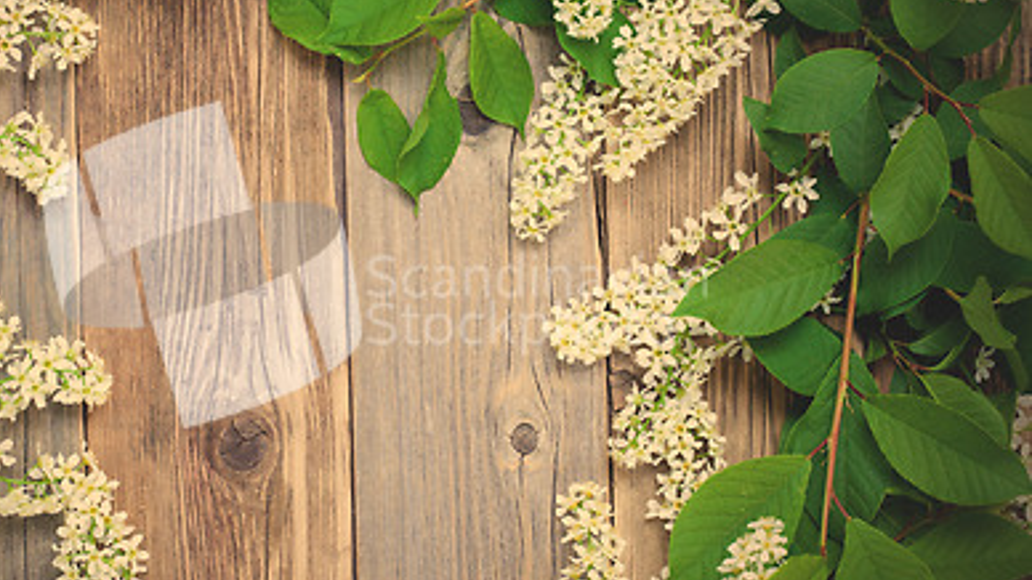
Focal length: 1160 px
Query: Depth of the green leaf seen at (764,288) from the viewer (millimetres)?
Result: 410 millimetres, roughly.
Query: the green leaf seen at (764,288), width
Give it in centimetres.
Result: It measures about 2.9 centimetres.
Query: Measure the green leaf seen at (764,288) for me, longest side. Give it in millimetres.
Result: Around 60 millimetres, longest side.
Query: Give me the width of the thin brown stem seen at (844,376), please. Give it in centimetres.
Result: About 0.3 centimetres.
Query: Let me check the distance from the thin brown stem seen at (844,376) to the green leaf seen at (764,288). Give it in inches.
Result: I get 1.8 inches.
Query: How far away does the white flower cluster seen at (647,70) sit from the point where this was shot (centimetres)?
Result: Around 41.7 centimetres.
